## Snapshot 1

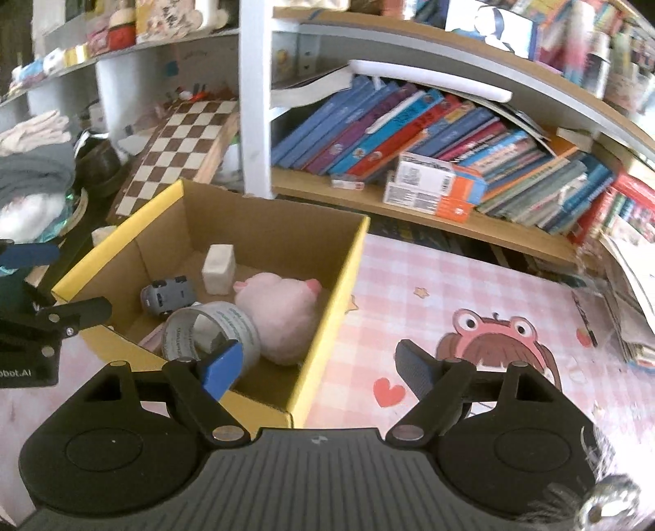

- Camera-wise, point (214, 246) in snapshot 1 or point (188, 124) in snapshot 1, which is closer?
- point (214, 246) in snapshot 1
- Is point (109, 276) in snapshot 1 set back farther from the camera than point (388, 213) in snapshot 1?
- no
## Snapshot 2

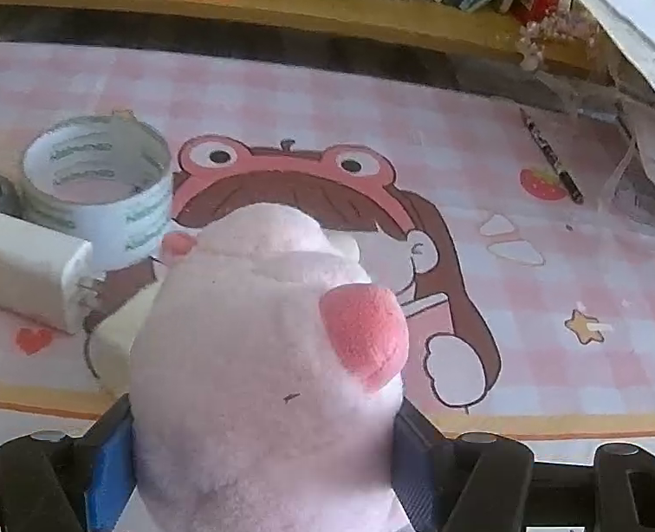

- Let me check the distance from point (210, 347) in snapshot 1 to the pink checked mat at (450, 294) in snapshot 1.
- approximately 316 mm
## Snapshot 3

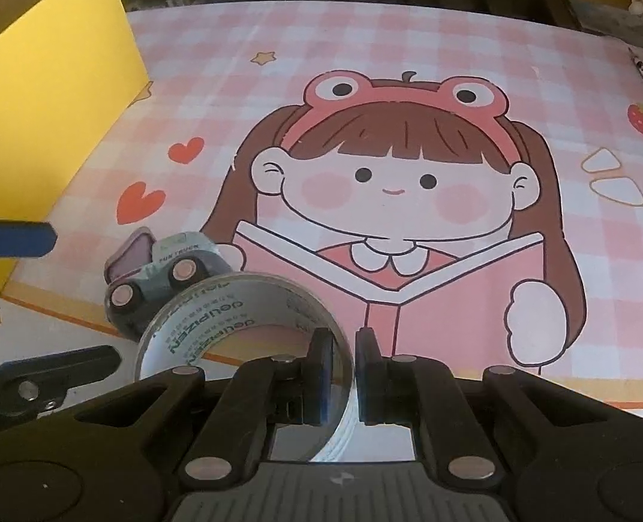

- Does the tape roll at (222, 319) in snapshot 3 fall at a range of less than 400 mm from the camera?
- yes
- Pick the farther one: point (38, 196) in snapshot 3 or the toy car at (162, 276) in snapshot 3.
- point (38, 196) in snapshot 3
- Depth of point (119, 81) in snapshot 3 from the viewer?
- approximately 296 mm
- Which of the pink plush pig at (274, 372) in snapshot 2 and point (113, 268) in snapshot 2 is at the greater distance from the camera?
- point (113, 268) in snapshot 2
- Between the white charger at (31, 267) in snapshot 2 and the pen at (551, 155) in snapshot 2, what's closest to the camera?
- the white charger
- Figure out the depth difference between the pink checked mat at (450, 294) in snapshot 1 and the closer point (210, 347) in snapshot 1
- approximately 115 mm
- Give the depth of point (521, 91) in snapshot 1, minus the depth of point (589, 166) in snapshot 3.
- 200 mm
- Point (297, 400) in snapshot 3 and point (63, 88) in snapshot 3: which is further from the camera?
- point (63, 88) in snapshot 3
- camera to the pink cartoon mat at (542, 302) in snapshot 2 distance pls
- approximately 365 mm
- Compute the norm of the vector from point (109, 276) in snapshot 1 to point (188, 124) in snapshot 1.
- approximately 322 mm
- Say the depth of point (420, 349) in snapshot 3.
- approximately 195 mm
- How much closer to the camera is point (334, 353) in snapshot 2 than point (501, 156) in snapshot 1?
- 307 mm
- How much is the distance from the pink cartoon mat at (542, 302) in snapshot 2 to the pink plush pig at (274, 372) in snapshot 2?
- approximately 289 mm
